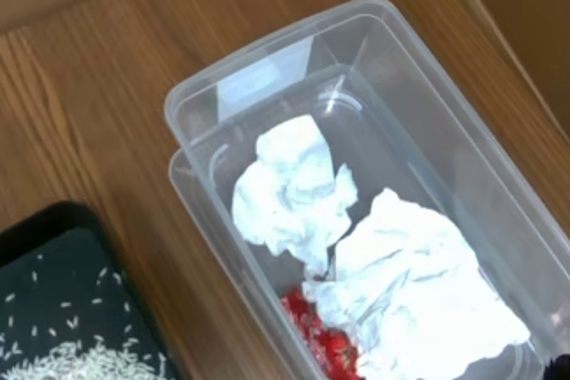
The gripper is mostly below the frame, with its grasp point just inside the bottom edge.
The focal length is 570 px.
(1) How far is the black tray at (x=41, y=263) in front of your fingers, counting only the gripper's forward direction? Answer in metres.
Solution: 0.284
(2) With respect to the gripper, is the black tray at (x=41, y=263) located on the left or on the right?
Solution: left
